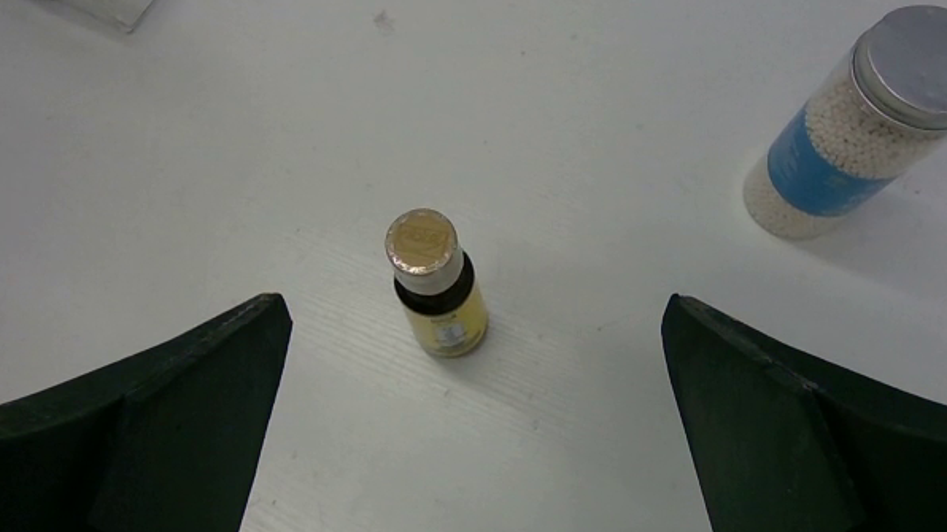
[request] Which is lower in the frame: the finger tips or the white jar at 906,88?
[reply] the finger tips
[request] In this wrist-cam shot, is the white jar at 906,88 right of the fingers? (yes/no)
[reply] yes
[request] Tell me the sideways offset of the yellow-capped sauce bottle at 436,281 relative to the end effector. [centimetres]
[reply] left 1.4 centimetres
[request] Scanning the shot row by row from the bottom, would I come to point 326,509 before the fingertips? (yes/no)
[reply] yes
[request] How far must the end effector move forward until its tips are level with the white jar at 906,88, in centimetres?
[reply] ~12.9 centimetres
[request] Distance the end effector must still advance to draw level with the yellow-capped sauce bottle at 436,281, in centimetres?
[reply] ~6.1 centimetres
